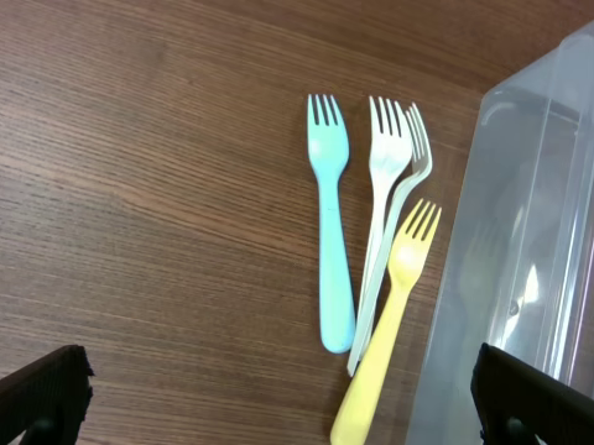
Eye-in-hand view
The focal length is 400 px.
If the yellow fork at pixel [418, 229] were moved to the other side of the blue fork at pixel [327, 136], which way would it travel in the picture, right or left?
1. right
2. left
2
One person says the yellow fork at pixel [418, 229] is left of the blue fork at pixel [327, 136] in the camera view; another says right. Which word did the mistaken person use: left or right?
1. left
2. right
1
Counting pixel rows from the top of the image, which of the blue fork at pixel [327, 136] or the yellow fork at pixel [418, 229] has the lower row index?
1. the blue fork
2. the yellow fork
1
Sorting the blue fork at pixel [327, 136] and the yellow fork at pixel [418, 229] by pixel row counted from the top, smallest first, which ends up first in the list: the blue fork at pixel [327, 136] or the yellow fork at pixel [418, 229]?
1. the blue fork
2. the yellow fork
1
